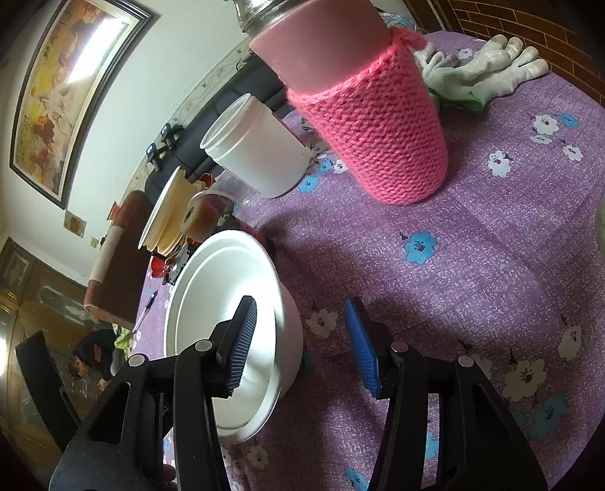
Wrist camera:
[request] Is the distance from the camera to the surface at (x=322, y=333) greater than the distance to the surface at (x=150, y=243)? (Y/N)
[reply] N
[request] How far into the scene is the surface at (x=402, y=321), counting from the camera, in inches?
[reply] About 4.9 inches
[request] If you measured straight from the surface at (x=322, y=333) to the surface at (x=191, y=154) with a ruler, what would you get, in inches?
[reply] About 51.0 inches
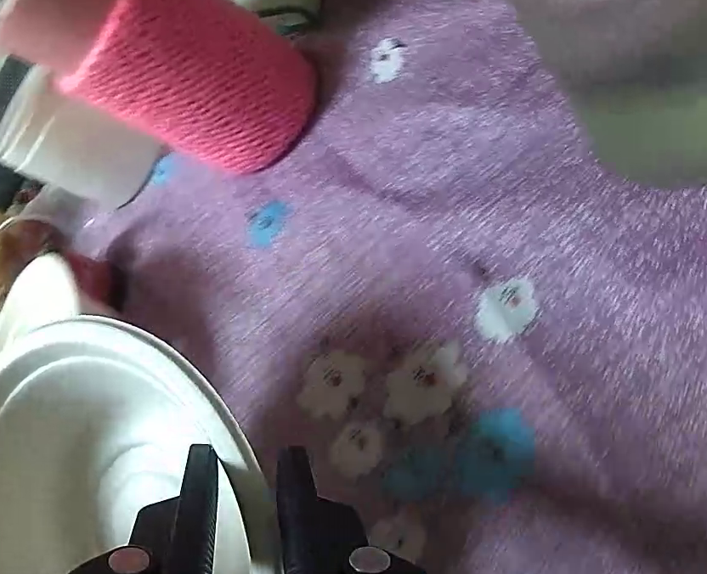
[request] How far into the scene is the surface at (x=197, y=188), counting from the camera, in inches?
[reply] About 12.1 inches
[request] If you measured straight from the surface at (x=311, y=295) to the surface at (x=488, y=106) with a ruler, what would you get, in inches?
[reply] About 4.1 inches
